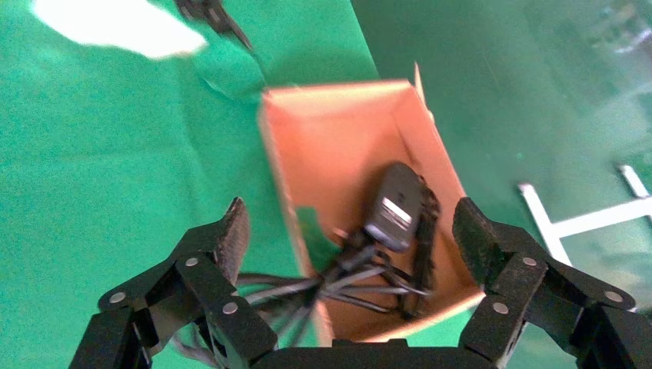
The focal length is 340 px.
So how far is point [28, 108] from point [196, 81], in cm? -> My estimate is 14.2 cm.
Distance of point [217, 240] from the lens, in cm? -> Roughly 11.2 cm from the viewpoint.
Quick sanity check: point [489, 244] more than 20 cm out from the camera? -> No.
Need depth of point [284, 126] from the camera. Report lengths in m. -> Looks like 0.363 m.
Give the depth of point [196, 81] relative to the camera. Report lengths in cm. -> It's 35.0 cm away.
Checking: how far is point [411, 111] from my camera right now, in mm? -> Roughly 403 mm.
